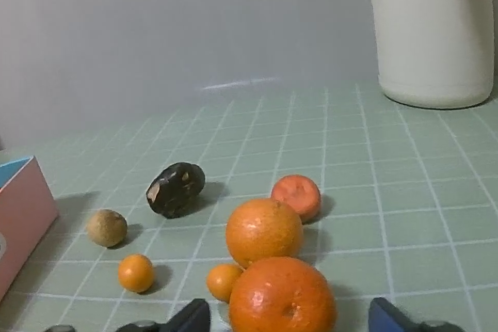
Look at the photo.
<question>If the large orange seen at column 280, row 306 were picked up and set down right beside the small tan fruit seen at column 106, row 227, would it have moved mostly toward the camera or away from the camera? Format: JSON</question>
<answer>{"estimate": "away from the camera"}</answer>
<question>In a swap of the dark fruit seen at column 175, row 190 and the large orange seen at column 280, row 306, is the large orange seen at column 280, row 306's trip across the image toward the right or left? Format: JSON</question>
<answer>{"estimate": "left"}</answer>
<question>After swapping the positions of the small tan fruit seen at column 106, row 227 and the large orange seen at column 280, row 306 in an editor, which side of the small tan fruit seen at column 106, row 227 is the large orange seen at column 280, row 306 on, left or right? Format: JSON</question>
<answer>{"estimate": "left"}</answer>
<question>Which would a tape measure from the camera show a bigger reading for, the dark fruit seen at column 175, row 190 or the large orange seen at column 280, row 306? Format: JSON</question>
<answer>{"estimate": "the dark fruit"}</answer>
